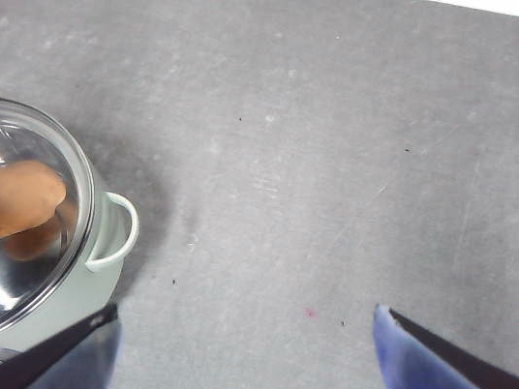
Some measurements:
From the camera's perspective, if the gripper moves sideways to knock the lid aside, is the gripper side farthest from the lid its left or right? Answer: Right
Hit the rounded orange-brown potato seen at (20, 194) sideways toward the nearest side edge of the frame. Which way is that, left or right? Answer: Left
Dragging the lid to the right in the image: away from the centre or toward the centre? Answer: Toward the centre
